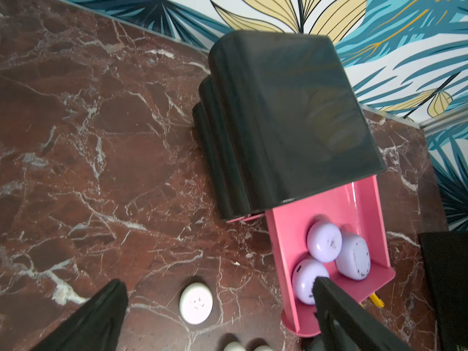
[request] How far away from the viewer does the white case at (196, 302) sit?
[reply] 287mm
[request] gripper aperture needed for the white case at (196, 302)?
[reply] 49mm
